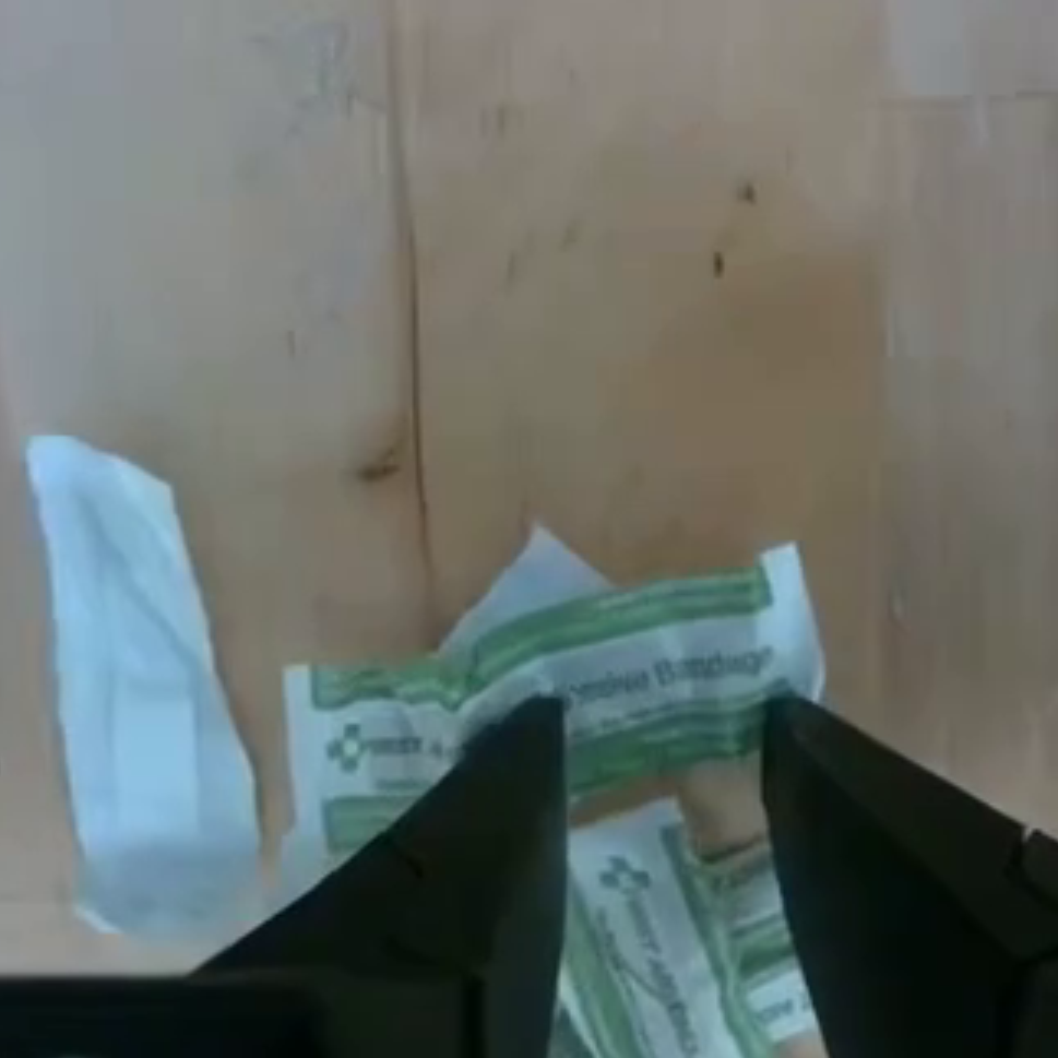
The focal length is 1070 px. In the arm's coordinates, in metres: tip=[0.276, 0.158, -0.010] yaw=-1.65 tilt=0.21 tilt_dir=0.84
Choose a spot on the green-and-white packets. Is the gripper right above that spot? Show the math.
Green-and-white packets: at (568, 676)
Going straight down, the gripper lands at: (695, 751)
Error right in the image ≈ -0.013 m
Error up in the image ≈ 0.008 m
Image right, in the arm's axes = (cos(yaw), sin(yaw)) = (cos(-1.65), sin(-1.65)) = (-0.079, -0.997)
Image up, in the arm's axes = (-sin(yaw), cos(yaw)) = (0.997, -0.079)
Move = error right × image right + error up × image up = -0.013 × (-0.079, -0.997) + 0.008 × (0.997, -0.079) = (0.009, 0.012) m
Target = tip + move = (0.276, 0.158) + (0.009, 0.012) = (0.285, 0.170) m
Length of the move = √(0.009² + 0.012²) = 0.015 m
Lined up (within 0.02 m)? 0.015 < 0.02, so yes
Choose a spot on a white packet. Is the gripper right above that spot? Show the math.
White packet: at (142, 692)
Going straight down, the gripper lands at: (695, 751)
Error right in the image ≈ -0.059 m
Error up in the image ≈ 0.004 m
Image right, in the arm's axes = (cos(yaw), sin(yaw)) = (cos(-1.65), sin(-1.65)) = (-0.079, -0.997)
Image up, in the arm's axes = (-sin(yaw), cos(yaw)) = (0.997, -0.079)
Move = error right × image right + error up × image up = -0.059 × (-0.079, -0.997) + 0.004 × (0.997, -0.079) = (0.009, 0.059) m
Target = tip + move = (0.276, 0.158) + (0.009, 0.059) = (0.285, 0.217) m
Length of the move = √(0.009² + 0.059²) = 0.060 m
Lined up (within 0.02 m)? 0.060 ≥ 0.02, so no
